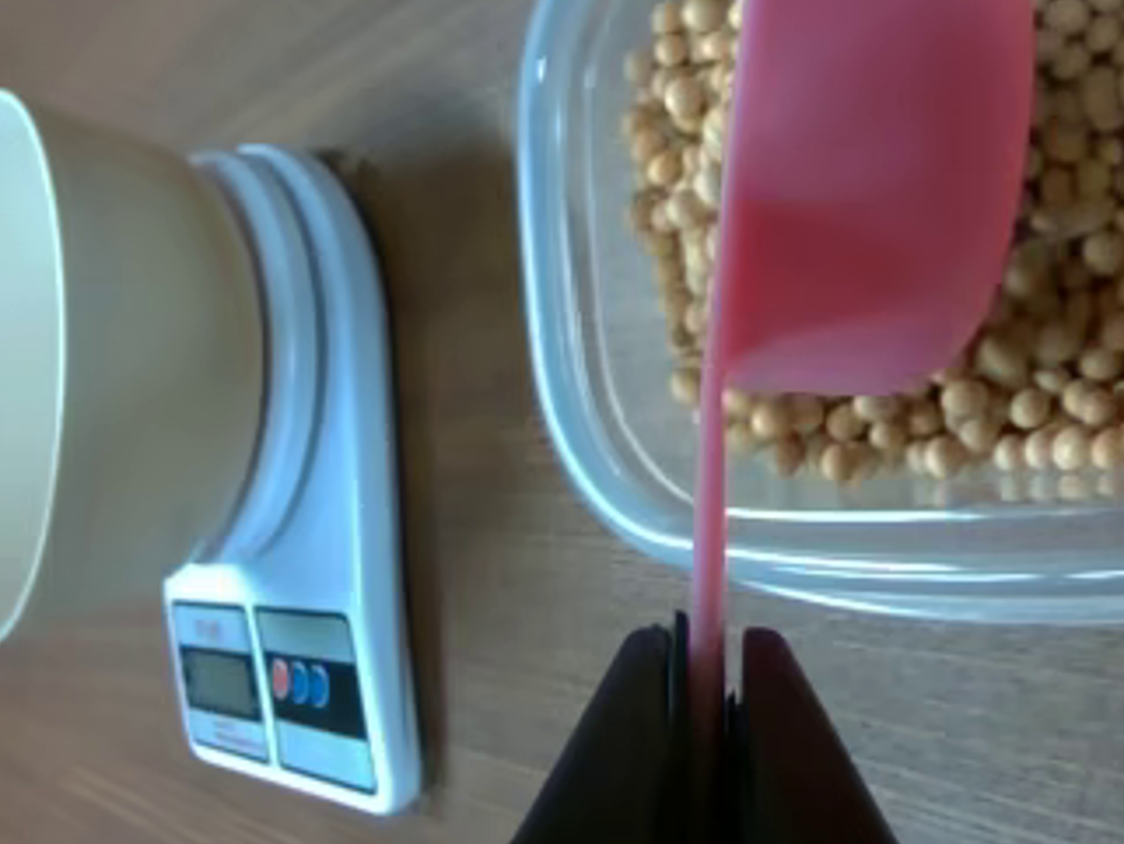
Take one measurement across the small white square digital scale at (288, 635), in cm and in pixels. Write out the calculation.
True span ~ 21.3 cm
Edges: (251, 147), (301, 790)
Apparent span = sqrt((301 - 251)**2 + (790 - 147)**2) = 645 px
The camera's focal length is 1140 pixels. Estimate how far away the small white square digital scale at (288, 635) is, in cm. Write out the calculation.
Distance from the camera = focal length * true span / apparent span = 1140 * 21.3 / 645 = 37.6 cm
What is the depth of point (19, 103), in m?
0.321
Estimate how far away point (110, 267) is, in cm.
29.9
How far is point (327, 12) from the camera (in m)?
0.414
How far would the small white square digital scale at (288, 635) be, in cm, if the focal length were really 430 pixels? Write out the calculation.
Distance from the camera = focal length * true span / apparent span = 430 * 21.3 / 645 = 14.2 cm
